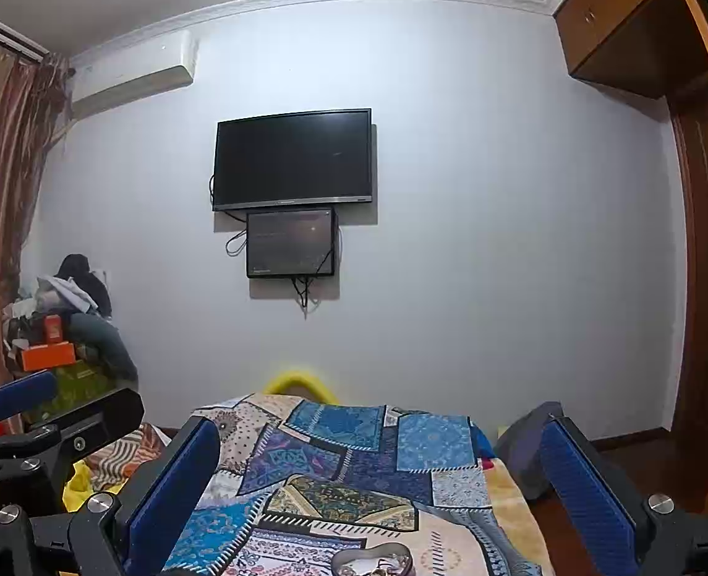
farther from camera: the point at 71,372 than the point at 149,245?
=> No.
Would you say the point at 156,414 lies more than 3.7 meters from where the camera is?
=> No.
How far from the camera would you say the point at 128,359 is (m)? Digits only.
=> 1.68
What is the depth value of the point at 170,371 (m)? Digits only.
=> 1.74
From where this photo was taken, how far away is the point at 143,290 (m)? Digits only.
=> 1.74
Find the depth of the point at 301,136. (in m) Digits only.
=> 1.60
The point at 301,136 is how far from the point at 149,245 (m)? Digits only.
=> 0.92
